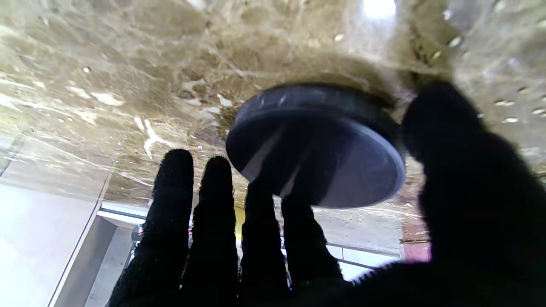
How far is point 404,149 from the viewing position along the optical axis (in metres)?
0.098

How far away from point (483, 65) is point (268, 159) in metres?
0.089

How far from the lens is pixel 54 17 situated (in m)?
0.087

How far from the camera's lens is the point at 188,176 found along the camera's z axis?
0.390ft

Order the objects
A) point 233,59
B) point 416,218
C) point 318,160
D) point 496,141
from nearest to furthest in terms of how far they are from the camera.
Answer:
point 496,141, point 233,59, point 318,160, point 416,218

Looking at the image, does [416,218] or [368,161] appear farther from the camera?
[416,218]

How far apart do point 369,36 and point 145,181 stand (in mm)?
276

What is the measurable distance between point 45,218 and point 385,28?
72.5 centimetres

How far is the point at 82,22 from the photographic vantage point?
0.087 metres

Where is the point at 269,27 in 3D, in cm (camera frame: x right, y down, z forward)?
(0.1, -4.1, 7.6)

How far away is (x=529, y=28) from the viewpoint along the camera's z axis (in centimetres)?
6.4

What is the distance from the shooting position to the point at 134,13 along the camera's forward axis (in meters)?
0.080

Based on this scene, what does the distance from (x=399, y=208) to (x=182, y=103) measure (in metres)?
0.217

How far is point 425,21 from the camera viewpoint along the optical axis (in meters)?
0.067

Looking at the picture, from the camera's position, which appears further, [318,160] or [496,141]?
[318,160]

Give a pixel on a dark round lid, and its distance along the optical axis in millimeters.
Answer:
(316,145), 104 millimeters

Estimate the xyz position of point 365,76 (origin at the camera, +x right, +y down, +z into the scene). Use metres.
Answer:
(0.038, -0.029, 0.087)

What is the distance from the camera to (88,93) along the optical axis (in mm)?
128
